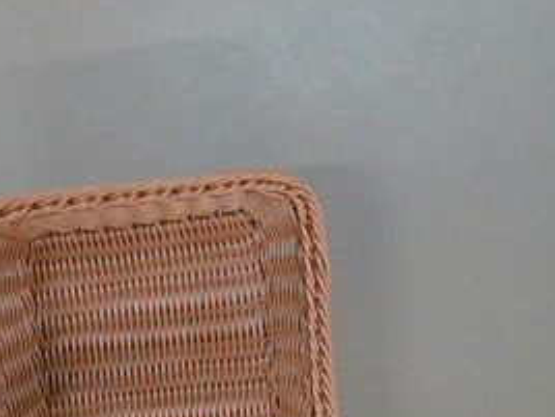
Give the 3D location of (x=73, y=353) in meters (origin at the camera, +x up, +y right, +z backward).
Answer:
(-0.107, -0.151, -0.577)

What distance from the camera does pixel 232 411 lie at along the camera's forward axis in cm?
59.3

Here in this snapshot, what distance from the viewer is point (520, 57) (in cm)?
59.9

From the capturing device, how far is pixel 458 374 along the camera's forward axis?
2.030 feet

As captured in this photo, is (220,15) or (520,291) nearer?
(220,15)

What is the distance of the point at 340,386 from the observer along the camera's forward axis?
61.0cm

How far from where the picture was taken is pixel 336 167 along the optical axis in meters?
0.593

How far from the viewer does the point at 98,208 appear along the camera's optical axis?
52.7cm

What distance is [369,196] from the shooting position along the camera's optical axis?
23.55 inches

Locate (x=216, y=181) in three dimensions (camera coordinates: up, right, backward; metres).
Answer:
(0.017, -0.041, -0.524)

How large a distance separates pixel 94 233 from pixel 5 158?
0.277 feet

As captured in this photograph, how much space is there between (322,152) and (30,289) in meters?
0.235

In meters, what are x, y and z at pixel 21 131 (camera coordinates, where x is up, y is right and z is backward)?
(0.056, -0.185, -0.564)

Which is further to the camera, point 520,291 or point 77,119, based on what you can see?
point 520,291

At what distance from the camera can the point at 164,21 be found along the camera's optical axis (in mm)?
568

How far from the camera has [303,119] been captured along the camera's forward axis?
1.926 feet

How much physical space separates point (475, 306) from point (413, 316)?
0.046 meters

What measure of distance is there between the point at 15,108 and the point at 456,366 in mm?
377

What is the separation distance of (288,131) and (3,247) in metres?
0.219

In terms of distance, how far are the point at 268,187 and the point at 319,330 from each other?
0.102 metres
